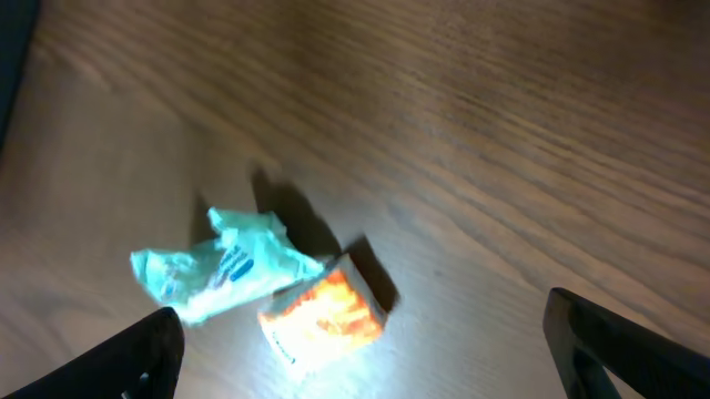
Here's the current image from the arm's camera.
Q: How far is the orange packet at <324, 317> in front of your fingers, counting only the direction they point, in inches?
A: 4.0 in.
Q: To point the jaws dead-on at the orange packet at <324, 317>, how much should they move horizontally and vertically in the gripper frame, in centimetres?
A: Shift 1.8 cm left and 9.0 cm down.
